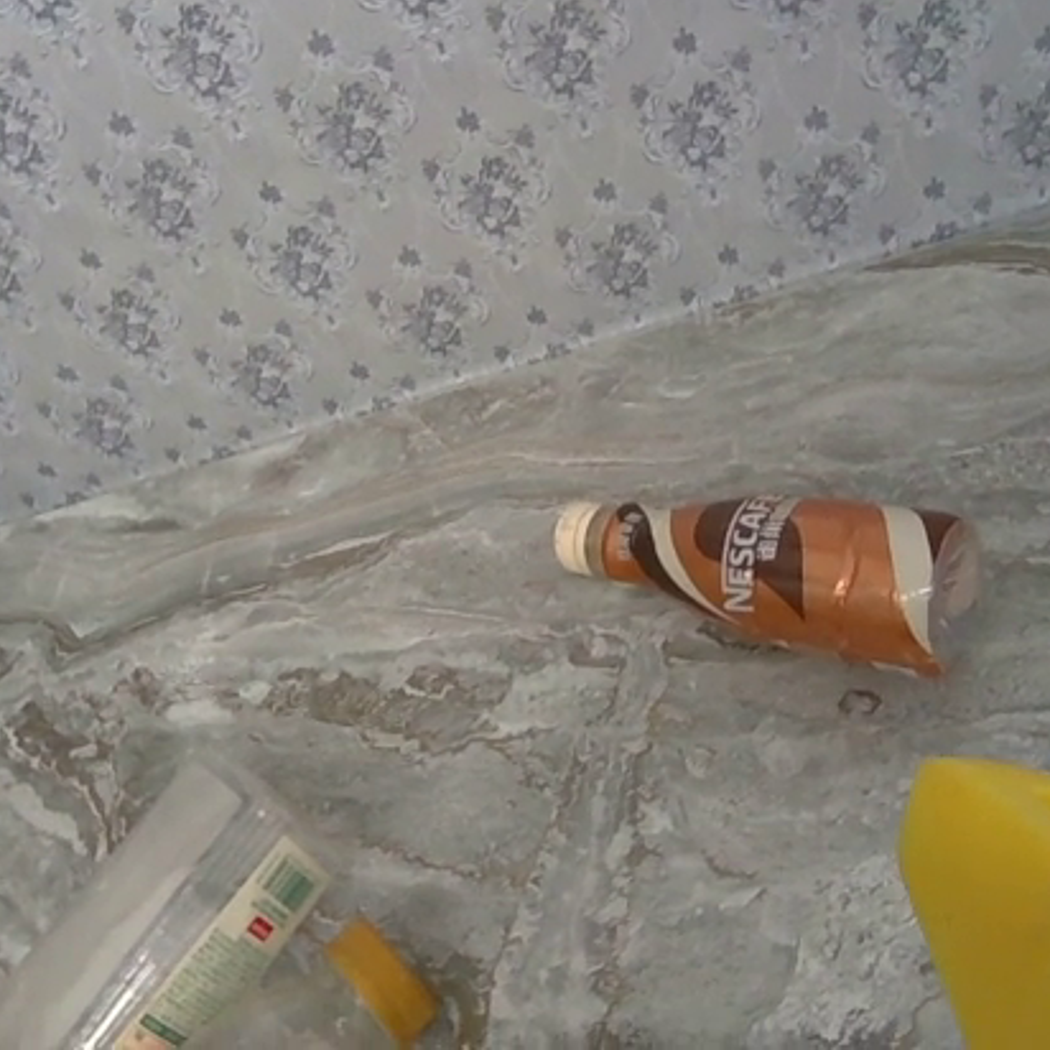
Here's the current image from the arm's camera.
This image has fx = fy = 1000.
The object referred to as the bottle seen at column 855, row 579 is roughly 16.4 centimetres long.
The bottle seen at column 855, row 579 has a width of 5.2 centimetres.
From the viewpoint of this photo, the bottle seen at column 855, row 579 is 33.5 centimetres away.
